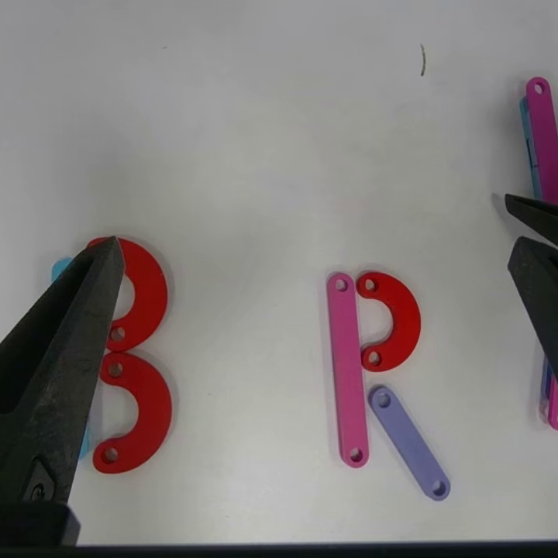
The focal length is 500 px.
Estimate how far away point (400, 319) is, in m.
0.351
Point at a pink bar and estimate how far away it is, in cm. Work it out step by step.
Position in the image: (343, 320)
Endpoints: (340, 272), (355, 467)
Size in pixels = sqrt((355 - 340)^2 + (467 - 272)^2) = 196 px
Actual size ≈ 13.2 cm
Distance = focal length * actual size / size in pixels = 500 * 13.2 / 196 = 33.7 cm
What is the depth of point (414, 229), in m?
0.369
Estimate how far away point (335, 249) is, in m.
0.355
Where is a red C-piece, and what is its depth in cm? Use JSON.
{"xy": [377, 287], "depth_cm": 35.3}
